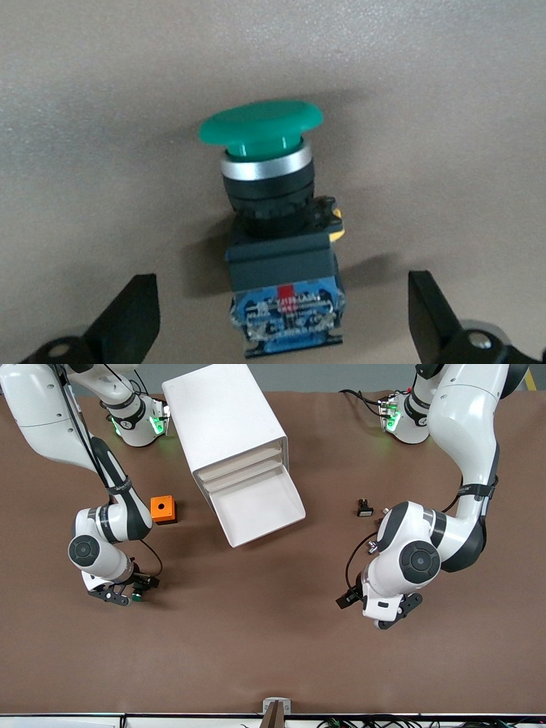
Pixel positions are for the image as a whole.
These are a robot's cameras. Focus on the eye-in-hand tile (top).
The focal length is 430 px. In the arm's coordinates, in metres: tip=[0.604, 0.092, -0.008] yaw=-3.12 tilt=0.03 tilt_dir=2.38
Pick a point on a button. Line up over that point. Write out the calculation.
Button: pixel (277, 223)
Going straight down, the gripper lands at: (283, 279)
Error right in the image ~ -0.001 m
Error up in the image ~ 0.033 m
Image right, in the arm's axes = (cos(yaw), sin(yaw)) = (cos(-3.12), sin(-3.12)) = (-1.000, -0.022)
Image up, in the arm's axes = (-sin(yaw), cos(yaw)) = (0.022, -1.000)
Move = error right * image right + error up * image up = -0.001 * (-1.000, -0.022) + 0.033 * (0.022, -1.000) = (0.002, -0.033) m
New position = tip + move = (0.604, 0.092) + (0.002, -0.033) = (0.606, 0.059) m
Distance to move = sqrt(0.002**2 + (-0.033)**2) = 0.033 m
Already lined up (within 0.02 m)? 0.033 >= 0.02, so no
